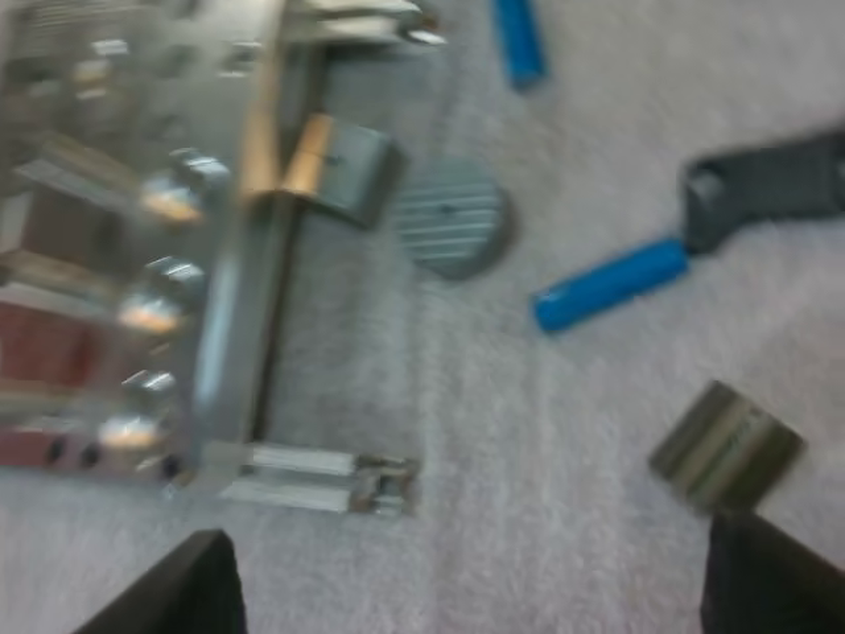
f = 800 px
Question: Edge to edge, how wide is the blue cylinder at (x=643, y=270)? Report lengths in centimeters. Return JSON.
Answer: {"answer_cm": 1.8}

Question: The blue cylinder at (x=643, y=270) — how long is it? Report lengths in centimeters. Return JSON.
Answer: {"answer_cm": 6.4}

Question: The blue cylinder at (x=643, y=270) is how far from the camera? Report lengths in centimeters. Return JSON.
Answer: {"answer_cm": 32.7}

